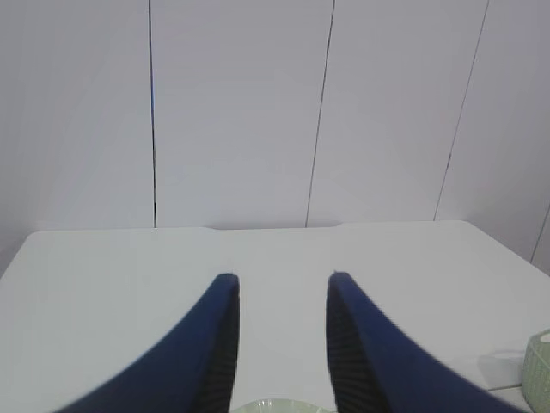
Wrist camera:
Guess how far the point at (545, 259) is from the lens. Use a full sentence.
From the viewpoint of this photo, the point at (545, 259) is 1434 mm away.
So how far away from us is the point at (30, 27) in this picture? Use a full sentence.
Relative to the camera, the point at (30, 27) sits at a depth of 824 mm.
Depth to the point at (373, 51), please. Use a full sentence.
The z-distance from the camera to the point at (373, 51) is 1009 mm.
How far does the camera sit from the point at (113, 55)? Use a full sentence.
By my estimate, the point at (113, 55) is 880 mm from the camera.
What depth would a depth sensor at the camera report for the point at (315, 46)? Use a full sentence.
The point at (315, 46) lies at roughly 973 mm from the camera.
